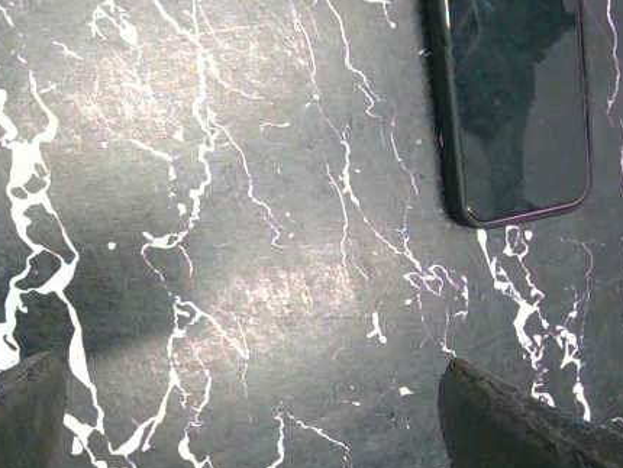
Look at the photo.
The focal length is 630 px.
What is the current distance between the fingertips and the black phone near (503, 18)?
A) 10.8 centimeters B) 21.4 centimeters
B
